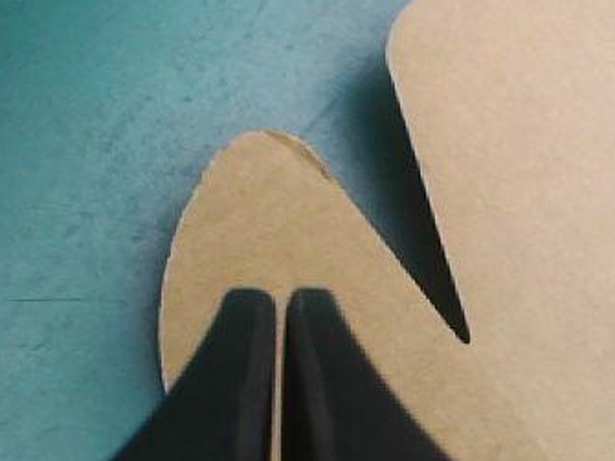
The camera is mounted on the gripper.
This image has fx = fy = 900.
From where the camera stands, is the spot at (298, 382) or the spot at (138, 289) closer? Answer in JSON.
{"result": "spot at (298, 382)"}
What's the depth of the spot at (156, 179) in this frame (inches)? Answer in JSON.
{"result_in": 12.4}
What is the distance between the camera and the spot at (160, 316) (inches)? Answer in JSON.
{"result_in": 12.2}
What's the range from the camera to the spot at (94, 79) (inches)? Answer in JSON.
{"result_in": 12.2}
